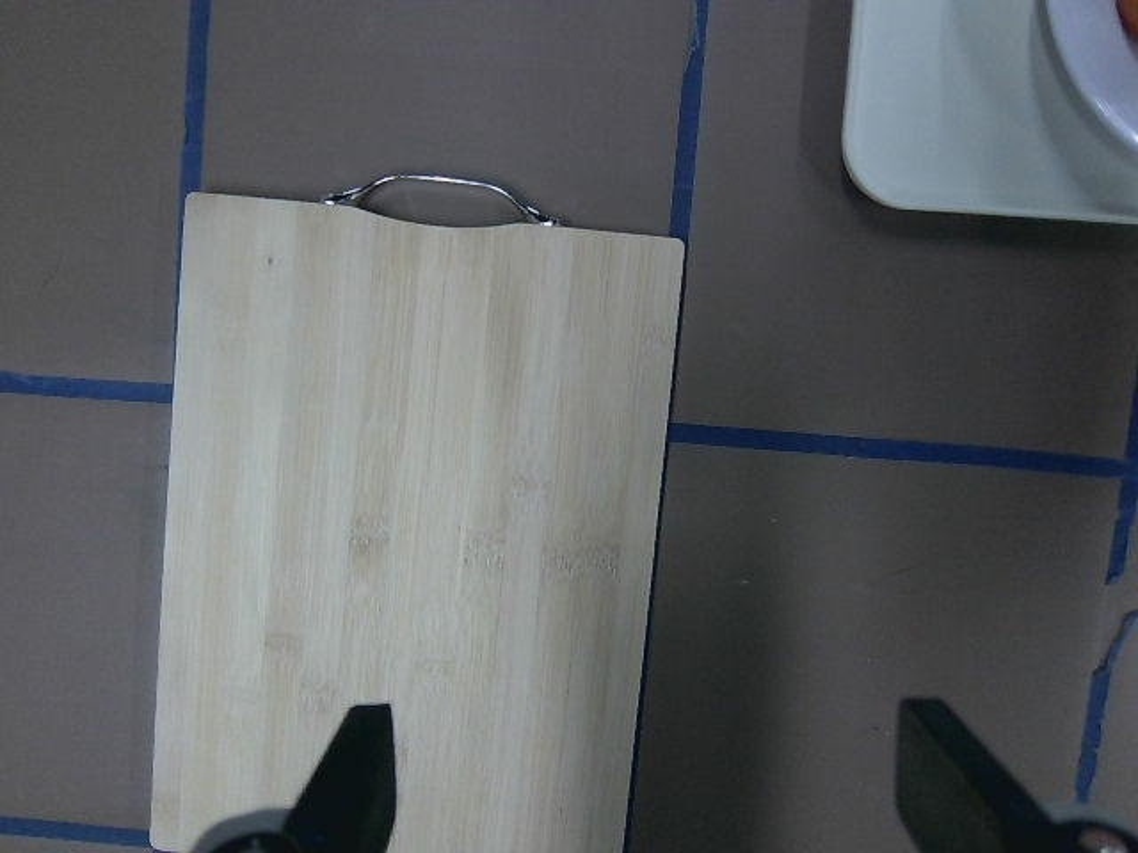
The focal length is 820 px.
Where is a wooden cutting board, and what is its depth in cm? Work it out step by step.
Location: (416, 439)
Endpoints: (167, 520), (651, 555)
Apparent size = √((651 - 167)² + (555 - 520)²) = 485 px
Actual size ≈ 23.9 cm
Distance from the camera = focal length · actual size / apparent size = 820 · 23.9 / 485 = 40.4 cm
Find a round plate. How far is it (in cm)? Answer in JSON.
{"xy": [1096, 48], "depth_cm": 38.6}
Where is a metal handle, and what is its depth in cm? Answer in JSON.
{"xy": [358, 194], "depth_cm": 39.8}
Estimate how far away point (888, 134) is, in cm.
39.1
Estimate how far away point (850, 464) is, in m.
0.41
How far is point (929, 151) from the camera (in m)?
0.39
